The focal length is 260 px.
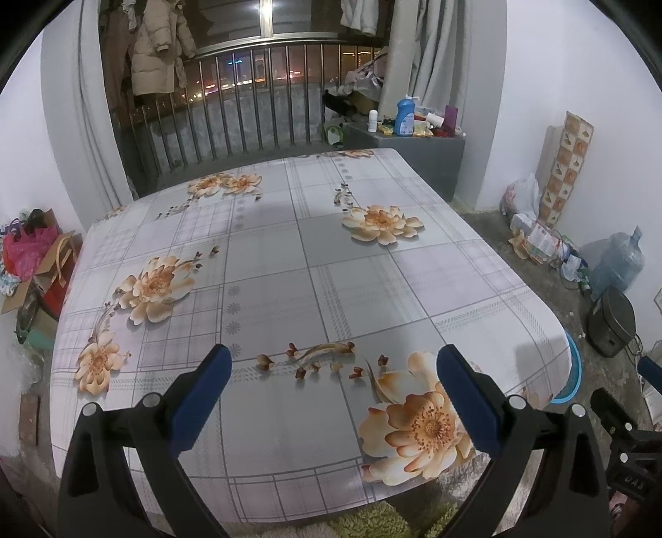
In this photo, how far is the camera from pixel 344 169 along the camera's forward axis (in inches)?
18.33

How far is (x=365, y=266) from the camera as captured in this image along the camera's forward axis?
0.946 feet

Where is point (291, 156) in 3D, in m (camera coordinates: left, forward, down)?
(0.317, 1.913, -0.994)

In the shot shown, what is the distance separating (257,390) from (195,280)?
16.7cm

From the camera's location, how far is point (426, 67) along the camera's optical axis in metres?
0.98

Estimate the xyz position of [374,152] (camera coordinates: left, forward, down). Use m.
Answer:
(-0.099, 0.521, -0.282)

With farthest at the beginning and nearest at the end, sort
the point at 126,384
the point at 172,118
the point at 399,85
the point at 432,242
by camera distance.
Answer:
the point at 172,118 → the point at 399,85 → the point at 432,242 → the point at 126,384

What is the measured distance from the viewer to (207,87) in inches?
60.93

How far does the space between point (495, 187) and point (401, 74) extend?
83.0 cm

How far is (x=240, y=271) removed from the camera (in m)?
0.29

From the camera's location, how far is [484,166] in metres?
1.11

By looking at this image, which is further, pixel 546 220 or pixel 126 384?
pixel 546 220

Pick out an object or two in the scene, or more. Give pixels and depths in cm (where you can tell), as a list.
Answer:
- table (269, 257): 30.4 cm
- beige padded coat (157, 54)
- metal balcony railing (232, 120): 184.7 cm
- pink bag (29, 248)

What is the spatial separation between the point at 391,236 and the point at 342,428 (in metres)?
0.24

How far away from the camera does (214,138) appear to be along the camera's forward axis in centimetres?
190.5

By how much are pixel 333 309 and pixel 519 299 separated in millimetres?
216

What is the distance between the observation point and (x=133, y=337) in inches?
8.53

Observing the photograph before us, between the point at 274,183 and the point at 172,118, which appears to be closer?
the point at 274,183
